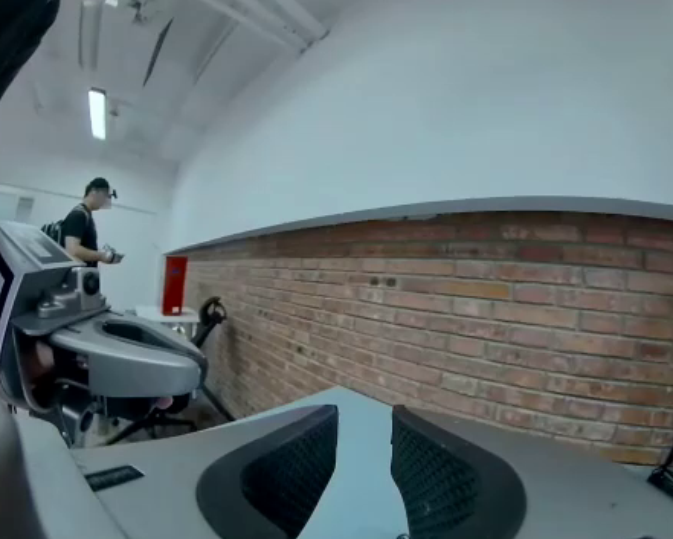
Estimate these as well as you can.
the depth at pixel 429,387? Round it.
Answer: 65cm
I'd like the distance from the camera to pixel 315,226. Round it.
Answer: 112cm
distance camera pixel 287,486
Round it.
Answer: 7cm
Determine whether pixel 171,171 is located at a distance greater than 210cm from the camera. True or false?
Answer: true
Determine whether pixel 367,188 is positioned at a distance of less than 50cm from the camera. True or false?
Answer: false
